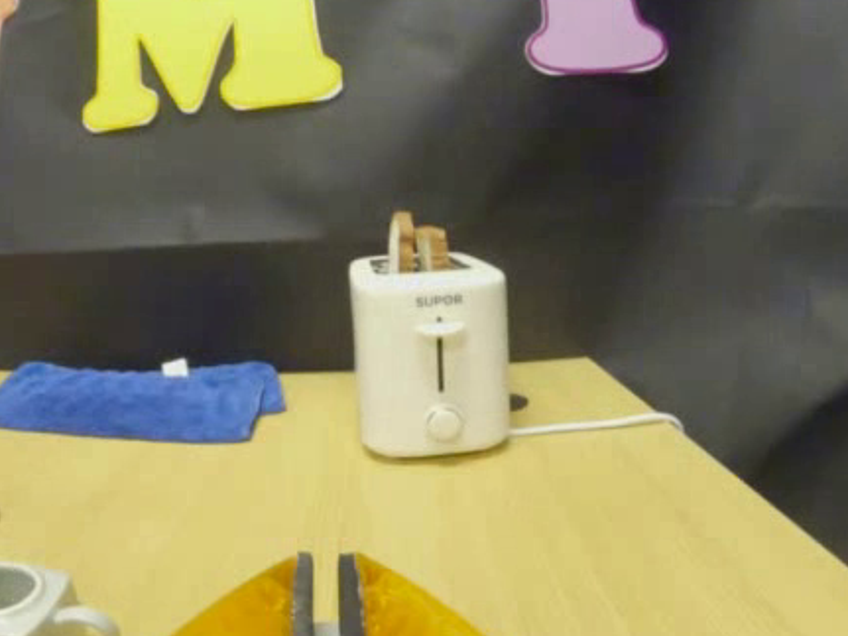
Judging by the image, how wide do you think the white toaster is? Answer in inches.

~4.8 inches

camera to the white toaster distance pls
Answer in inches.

~18.5 inches

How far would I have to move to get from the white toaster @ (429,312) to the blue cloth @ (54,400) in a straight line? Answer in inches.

~17.1 inches

